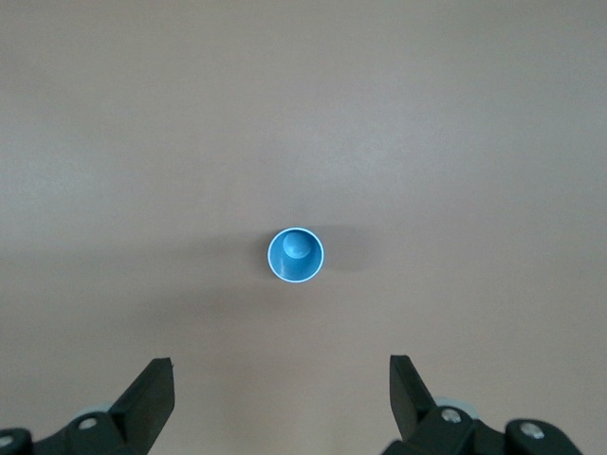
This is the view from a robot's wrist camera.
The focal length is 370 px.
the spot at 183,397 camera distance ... 64.6 cm
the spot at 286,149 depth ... 59.7 cm
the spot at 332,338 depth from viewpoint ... 63.0 cm
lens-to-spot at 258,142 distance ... 59.7 cm
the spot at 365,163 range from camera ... 59.8 cm
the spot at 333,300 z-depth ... 62.3 cm
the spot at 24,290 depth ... 62.9 cm
